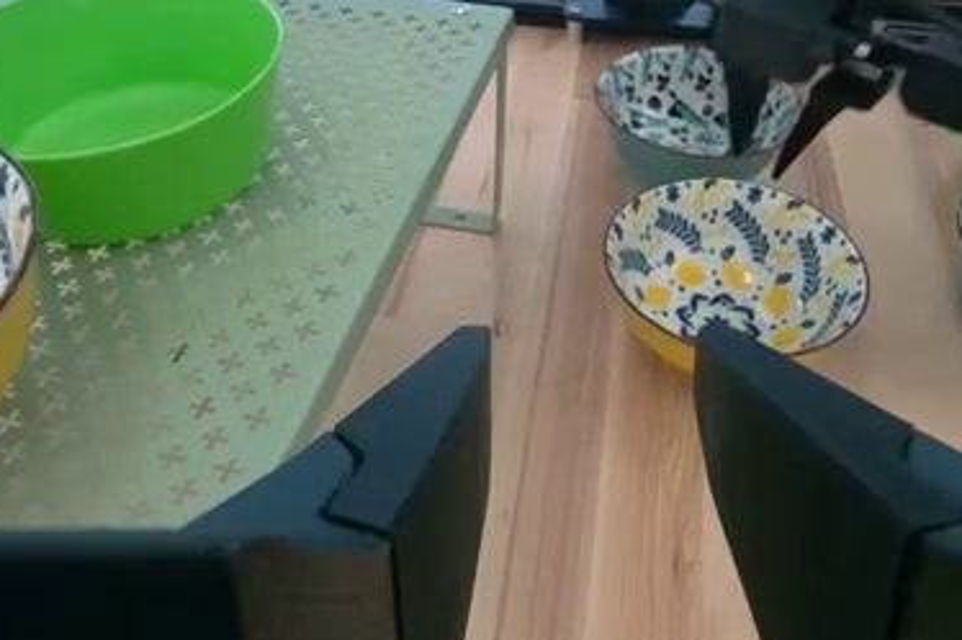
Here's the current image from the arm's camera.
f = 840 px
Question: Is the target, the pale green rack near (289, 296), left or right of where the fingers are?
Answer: Left.

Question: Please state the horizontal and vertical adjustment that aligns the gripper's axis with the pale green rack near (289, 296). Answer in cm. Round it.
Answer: Left by 8 cm / down by 5 cm.

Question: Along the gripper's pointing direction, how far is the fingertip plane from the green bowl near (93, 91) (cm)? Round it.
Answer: 22 cm.

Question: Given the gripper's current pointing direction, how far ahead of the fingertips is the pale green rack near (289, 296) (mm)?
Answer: 136 mm.

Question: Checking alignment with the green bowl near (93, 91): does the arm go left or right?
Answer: Left.

